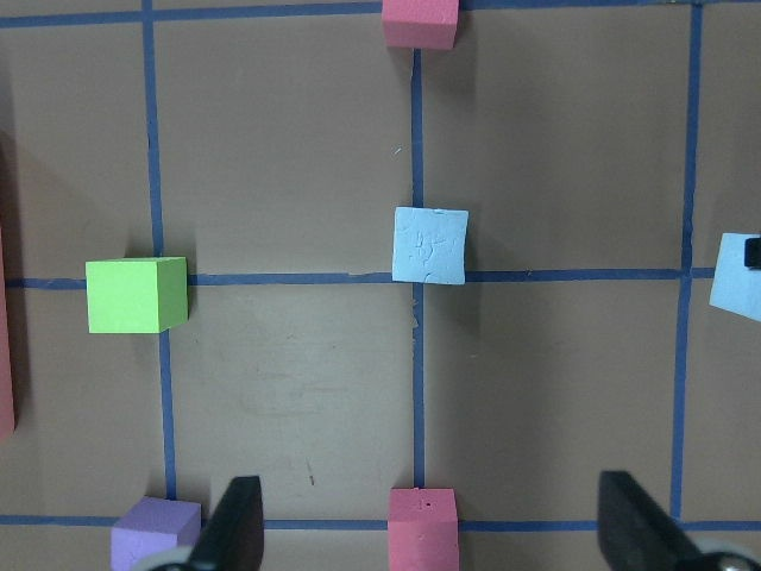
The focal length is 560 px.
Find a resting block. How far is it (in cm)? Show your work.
Location: (136, 294)
Endpoints: (86, 297), (186, 294)
Apparent span = sqrt((186 - 86)^2 + (297 - 294)^2) = 100 px
Physical span: about 8.1 cm
Distance from the camera = focal length * physical span / apparent span = 560 * 8.1 / 100 = 45.4 cm
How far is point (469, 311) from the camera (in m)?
0.508
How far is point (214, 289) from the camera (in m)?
0.515
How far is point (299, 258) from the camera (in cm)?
50.9
